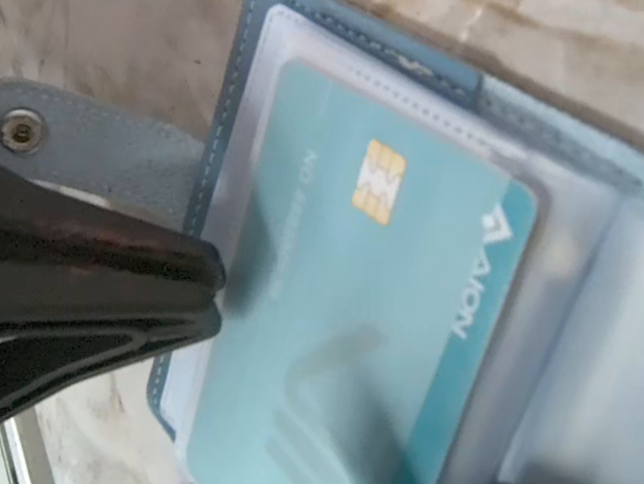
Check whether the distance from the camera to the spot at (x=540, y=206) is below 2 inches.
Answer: no
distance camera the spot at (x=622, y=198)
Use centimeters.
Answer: Its depth is about 8.1 centimeters.
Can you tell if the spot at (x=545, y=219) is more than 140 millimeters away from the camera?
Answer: no
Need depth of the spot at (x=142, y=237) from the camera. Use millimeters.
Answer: Roughly 117 millimeters from the viewpoint.
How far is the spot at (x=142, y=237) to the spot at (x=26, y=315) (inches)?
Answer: I get 0.8 inches.
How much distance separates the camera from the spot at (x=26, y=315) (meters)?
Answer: The depth is 0.107 meters.
